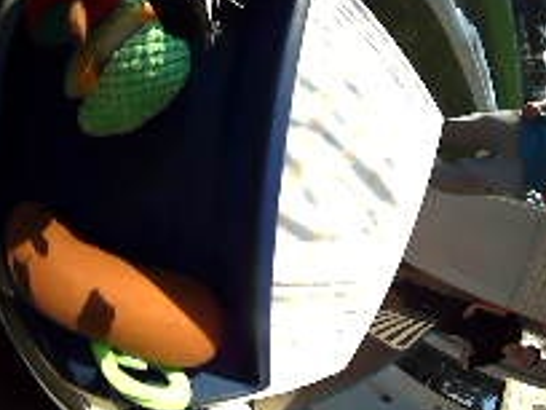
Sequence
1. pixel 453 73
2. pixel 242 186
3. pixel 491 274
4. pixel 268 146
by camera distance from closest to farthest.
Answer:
pixel 268 146 < pixel 242 186 < pixel 491 274 < pixel 453 73

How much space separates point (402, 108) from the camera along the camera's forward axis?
266mm

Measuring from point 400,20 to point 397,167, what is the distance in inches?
76.21

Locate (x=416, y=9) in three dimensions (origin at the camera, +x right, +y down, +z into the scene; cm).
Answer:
(128.9, -187.4, 99.3)

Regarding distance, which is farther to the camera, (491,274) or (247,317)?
(491,274)

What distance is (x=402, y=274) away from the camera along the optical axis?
173.0 centimetres

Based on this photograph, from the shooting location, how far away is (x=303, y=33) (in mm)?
87

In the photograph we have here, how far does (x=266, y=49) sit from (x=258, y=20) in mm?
48

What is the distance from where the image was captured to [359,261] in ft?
1.090

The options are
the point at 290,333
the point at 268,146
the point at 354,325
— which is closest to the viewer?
the point at 268,146

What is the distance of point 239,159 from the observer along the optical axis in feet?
0.446

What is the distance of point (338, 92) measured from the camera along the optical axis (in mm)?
211

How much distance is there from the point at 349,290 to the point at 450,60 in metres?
2.832

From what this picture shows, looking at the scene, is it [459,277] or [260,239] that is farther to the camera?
[459,277]

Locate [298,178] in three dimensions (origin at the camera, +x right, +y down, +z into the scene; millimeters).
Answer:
(28, -30, 229)

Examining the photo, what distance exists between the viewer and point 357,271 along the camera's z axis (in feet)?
1.110

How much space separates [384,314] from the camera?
0.719 meters

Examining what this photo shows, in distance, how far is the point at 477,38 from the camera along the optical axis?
4.678 ft

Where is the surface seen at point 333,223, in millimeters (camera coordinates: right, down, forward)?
(81, 28, 275)

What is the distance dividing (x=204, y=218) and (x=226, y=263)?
46 mm

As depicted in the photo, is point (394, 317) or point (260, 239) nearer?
point (260, 239)

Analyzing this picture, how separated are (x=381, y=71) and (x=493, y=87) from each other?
4.768 m

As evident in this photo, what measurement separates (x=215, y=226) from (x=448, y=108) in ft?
9.635
